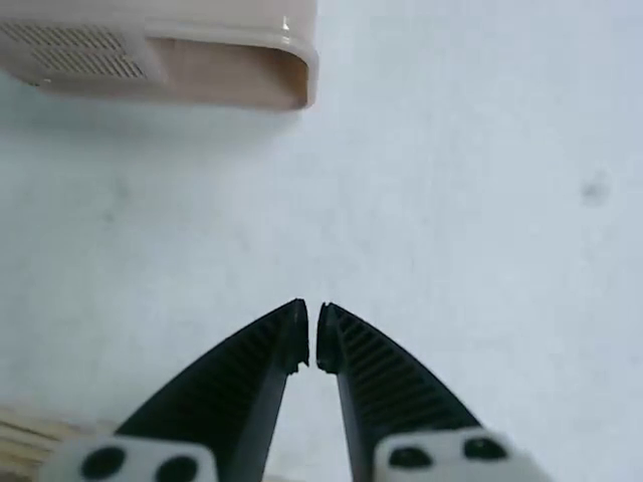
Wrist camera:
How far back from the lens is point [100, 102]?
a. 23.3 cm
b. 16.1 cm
a.
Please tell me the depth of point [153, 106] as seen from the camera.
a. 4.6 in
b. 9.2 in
b.
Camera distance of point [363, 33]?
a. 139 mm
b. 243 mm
b.
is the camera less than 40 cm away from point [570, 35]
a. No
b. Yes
b.
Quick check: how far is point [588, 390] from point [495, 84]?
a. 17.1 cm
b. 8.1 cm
a.
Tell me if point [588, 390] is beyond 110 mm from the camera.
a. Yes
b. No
a.
